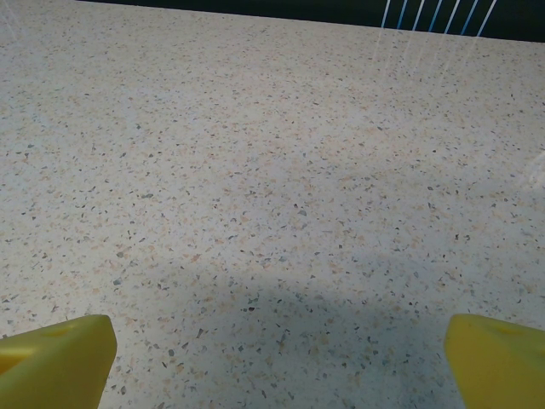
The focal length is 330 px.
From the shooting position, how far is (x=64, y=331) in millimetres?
80

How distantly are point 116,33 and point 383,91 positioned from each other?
289 mm

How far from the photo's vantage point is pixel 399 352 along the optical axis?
0.16 m

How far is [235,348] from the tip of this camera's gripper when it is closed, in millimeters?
77

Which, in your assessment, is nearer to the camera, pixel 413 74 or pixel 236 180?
pixel 236 180

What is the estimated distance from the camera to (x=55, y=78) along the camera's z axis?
0.30 meters

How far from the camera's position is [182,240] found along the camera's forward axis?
0.20 metres

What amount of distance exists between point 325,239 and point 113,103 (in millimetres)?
213

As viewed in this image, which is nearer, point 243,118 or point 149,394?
point 149,394

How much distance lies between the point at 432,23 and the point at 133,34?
338 mm

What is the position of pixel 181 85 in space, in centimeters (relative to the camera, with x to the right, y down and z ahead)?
(-8.2, -10.9, 29.7)

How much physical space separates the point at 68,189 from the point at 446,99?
1.012 ft

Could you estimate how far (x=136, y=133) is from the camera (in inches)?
10.07

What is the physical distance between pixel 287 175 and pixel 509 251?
0.14m

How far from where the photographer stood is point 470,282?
183 millimetres

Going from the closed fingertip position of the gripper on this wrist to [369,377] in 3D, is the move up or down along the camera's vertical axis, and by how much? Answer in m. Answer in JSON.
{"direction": "down", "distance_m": 0.044}

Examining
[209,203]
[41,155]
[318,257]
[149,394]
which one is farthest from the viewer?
[41,155]

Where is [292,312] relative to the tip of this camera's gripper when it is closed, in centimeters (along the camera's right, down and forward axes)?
(0.8, 1.9, 7.8)

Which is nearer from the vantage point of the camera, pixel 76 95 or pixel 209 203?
pixel 209 203

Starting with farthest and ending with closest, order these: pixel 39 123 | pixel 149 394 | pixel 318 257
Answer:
pixel 39 123 > pixel 318 257 > pixel 149 394

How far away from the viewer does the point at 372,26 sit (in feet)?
1.23

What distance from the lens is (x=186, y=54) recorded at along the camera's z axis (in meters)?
0.33

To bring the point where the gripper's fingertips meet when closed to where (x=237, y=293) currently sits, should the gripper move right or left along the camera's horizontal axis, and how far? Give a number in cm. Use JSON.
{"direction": "left", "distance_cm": 2.1}

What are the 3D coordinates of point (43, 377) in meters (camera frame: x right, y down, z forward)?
(-0.048, 0.035, 0.068)

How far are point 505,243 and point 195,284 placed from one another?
184 millimetres

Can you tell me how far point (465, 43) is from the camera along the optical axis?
35.6 cm

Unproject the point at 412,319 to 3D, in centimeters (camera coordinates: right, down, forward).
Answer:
(7.1, 5.7, 17.0)
